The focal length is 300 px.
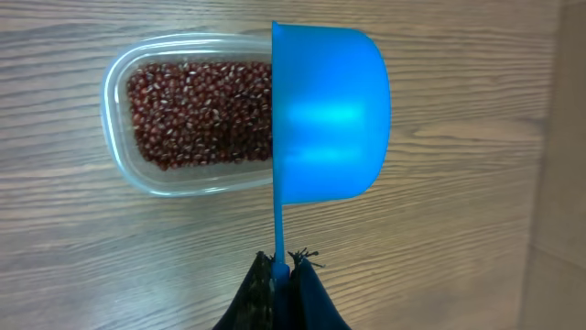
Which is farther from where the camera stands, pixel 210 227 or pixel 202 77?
pixel 210 227

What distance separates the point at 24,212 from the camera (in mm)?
259

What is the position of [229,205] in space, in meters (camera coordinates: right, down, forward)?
(-0.066, 0.045, 0.321)

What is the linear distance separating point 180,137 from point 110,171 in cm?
7.9

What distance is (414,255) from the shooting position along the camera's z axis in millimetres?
427

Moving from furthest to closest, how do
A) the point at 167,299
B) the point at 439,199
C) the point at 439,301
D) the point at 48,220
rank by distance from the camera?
1. the point at 439,301
2. the point at 439,199
3. the point at 167,299
4. the point at 48,220

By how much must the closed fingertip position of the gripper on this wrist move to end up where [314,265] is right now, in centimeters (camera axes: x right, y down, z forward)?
(3.0, 9.2, 27.6)

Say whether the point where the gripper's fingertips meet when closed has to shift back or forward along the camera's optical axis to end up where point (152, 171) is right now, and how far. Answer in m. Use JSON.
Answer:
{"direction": "forward", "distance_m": 0.138}

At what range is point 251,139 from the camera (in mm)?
284

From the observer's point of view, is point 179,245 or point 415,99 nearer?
point 179,245

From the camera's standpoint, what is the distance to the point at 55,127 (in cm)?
25.5

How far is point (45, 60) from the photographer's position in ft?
0.800

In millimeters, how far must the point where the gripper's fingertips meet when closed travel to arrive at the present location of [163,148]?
196

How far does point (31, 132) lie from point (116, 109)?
107mm

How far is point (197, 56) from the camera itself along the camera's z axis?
9.18 inches

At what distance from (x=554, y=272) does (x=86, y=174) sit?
27.20 inches

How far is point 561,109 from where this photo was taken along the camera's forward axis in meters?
0.457

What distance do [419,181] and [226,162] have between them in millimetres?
268

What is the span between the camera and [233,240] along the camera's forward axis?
1.083 ft

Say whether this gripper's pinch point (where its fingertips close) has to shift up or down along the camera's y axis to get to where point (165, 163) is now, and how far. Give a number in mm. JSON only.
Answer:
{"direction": "up", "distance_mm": 35}

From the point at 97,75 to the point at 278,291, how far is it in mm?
272

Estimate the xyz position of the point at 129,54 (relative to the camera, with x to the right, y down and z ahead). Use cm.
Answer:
(-11.0, -7.5, 20.2)

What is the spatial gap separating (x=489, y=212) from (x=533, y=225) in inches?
4.67

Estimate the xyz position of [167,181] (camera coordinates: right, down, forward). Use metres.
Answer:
(-0.097, 0.014, 0.234)

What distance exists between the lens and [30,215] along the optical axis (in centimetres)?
26.1

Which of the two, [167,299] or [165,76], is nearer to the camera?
[165,76]

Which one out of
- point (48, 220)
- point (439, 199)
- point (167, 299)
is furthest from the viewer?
point (439, 199)
